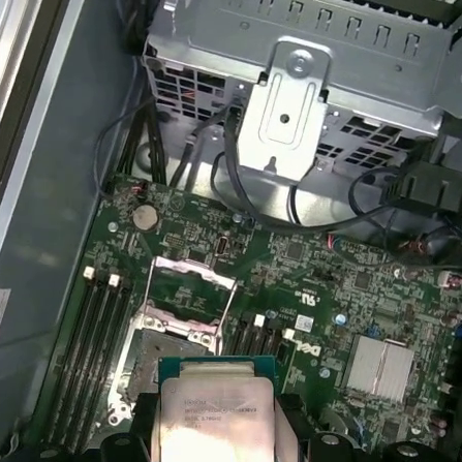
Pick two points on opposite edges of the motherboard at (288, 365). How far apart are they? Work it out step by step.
True size ≈ 30.4 cm
Edge pixels: (67, 304), (438, 407)
Apparent size = √((438 - 67)² + (407 - 304)²) = 385 px
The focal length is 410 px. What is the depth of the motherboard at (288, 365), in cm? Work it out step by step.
Distance = focal length × true size / apparent size = 410 × 30.4 / 385 = 32.4 cm
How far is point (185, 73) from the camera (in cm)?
27.1
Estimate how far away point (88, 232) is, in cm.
32.9
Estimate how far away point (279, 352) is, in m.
0.308
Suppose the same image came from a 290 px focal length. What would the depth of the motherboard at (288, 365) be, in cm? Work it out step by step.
Distance = focal length × true size / apparent size = 290 × 30.4 / 385 = 22.9 cm
